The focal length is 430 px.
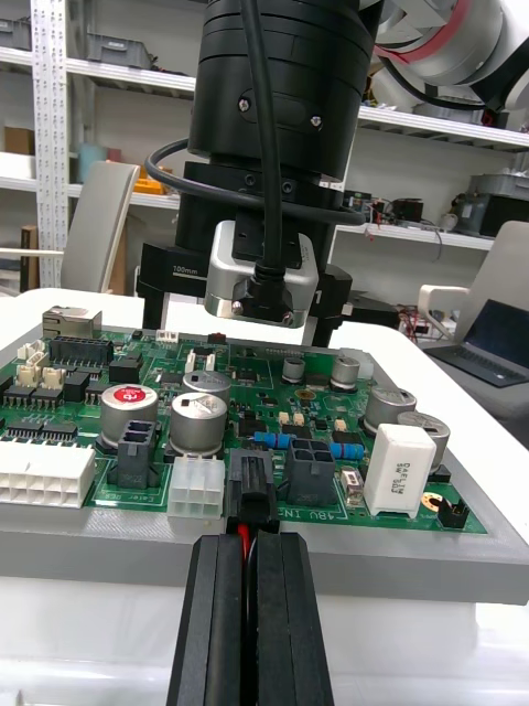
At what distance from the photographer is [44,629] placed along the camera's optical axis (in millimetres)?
119

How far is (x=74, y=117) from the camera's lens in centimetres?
241.2

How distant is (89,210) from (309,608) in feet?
4.124

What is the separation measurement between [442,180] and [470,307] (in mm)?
1547

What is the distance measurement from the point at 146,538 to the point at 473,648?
105 millimetres

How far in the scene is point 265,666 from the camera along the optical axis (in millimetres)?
71

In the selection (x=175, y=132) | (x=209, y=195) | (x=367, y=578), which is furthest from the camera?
(x=175, y=132)

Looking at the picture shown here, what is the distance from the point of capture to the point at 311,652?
2.96 inches

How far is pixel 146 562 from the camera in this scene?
0.357 ft

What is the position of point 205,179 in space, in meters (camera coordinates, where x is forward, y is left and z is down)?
(0.212, 0.027, -0.085)

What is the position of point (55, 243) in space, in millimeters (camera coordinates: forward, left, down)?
(2404, 1147, -606)

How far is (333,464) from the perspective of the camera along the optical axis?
124 millimetres

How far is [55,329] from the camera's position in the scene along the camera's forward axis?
8.66 inches

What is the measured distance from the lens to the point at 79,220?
1.224 metres

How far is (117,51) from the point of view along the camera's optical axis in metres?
2.095

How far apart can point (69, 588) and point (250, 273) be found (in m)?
0.115

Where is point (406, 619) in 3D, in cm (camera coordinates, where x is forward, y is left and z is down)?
(12.6, -4.3, 7.9)

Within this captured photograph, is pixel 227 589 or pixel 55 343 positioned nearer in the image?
pixel 227 589

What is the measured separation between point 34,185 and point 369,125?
197.6 centimetres

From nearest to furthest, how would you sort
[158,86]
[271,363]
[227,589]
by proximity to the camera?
[227,589]
[271,363]
[158,86]

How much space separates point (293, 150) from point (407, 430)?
0.482 ft

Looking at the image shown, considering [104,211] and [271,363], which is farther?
[104,211]

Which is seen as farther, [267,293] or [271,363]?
[271,363]
